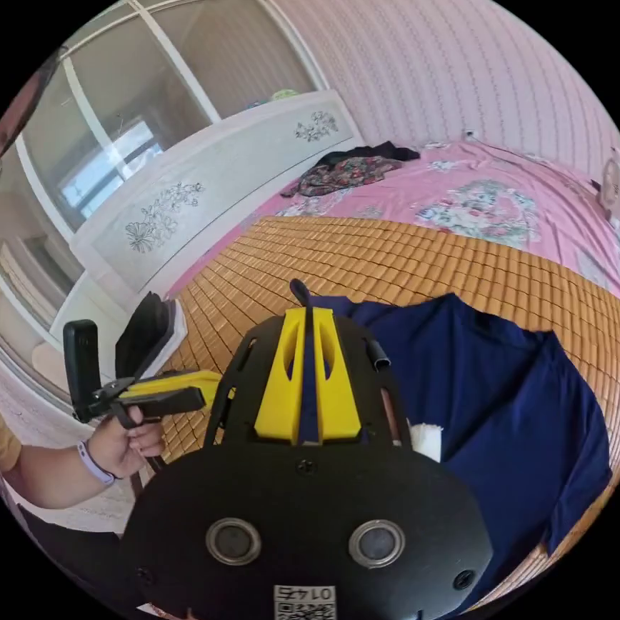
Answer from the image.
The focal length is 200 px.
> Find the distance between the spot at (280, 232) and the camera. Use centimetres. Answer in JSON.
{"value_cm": 62.5}
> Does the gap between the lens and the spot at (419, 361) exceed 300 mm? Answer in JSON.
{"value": false}
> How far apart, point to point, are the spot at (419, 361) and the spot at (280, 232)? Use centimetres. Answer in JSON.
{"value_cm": 56.5}
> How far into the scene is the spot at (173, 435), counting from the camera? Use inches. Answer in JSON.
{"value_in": 11.1}
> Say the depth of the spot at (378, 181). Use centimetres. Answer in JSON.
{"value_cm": 61.2}
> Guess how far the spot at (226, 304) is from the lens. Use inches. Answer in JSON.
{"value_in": 18.9}
